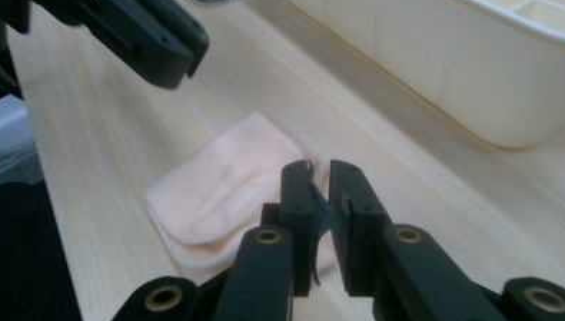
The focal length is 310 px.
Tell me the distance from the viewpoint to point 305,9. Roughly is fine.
27 centimeters
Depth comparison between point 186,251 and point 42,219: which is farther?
point 42,219
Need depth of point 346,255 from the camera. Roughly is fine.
7 centimeters
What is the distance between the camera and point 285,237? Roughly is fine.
6 centimeters
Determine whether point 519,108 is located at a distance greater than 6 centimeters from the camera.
yes
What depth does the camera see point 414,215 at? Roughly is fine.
16 centimeters
